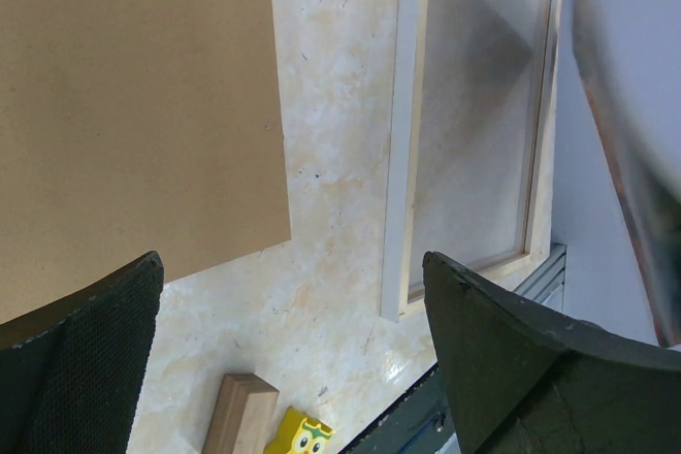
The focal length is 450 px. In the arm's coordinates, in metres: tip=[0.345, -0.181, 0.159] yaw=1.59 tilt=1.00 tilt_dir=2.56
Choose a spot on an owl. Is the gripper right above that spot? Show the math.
Owl: at (305, 433)
Where the gripper would land: (130, 222)
Error right in the image: about 0.136 m
Error up in the image: about -0.184 m
Image right, in the arm's axes = (cos(yaw), sin(yaw)) = (cos(1.59), sin(1.59)) = (-0.019, 1.000)
Image up, in the arm's axes = (-sin(yaw), cos(yaw)) = (-1.000, -0.019)
Move = error right * image right + error up * image up = 0.136 * (-0.019, 1.000) + (-0.184) * (-1.000, -0.019) = (0.181, 0.139) m
Target = tip + move = (0.345, -0.181) + (0.181, 0.139) = (0.526, -0.042) m
Distance to move = sqrt(0.181^2 + 0.139^2) = 0.228 m
Lined up (within 0.02 m)? 0.228 >= 0.02, so no
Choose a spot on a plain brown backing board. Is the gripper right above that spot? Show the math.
Plain brown backing board: at (65, 129)
Where the gripper would land: (130, 222)
Error right in the image: about -0.033 m
Error up in the image: about 0.051 m
Image right, in the arm's axes = (cos(yaw), sin(yaw)) = (cos(1.59), sin(1.59)) = (-0.019, 1.000)
Image up, in the arm's axes = (-sin(yaw), cos(yaw)) = (-1.000, -0.019)
Move = error right * image right + error up * image up = -0.033 * (-0.019, 1.000) + 0.051 * (-1.000, -0.019) = (-0.050, -0.034) m
Target = tip + move = (0.345, -0.181) + (-0.050, -0.034) = (0.295, -0.215) m
Distance to move = sqrt((-0.050)^2 + (-0.034)^2) = 0.060 m
Lined up (within 0.02 m)? 0.060 >= 0.02, so no
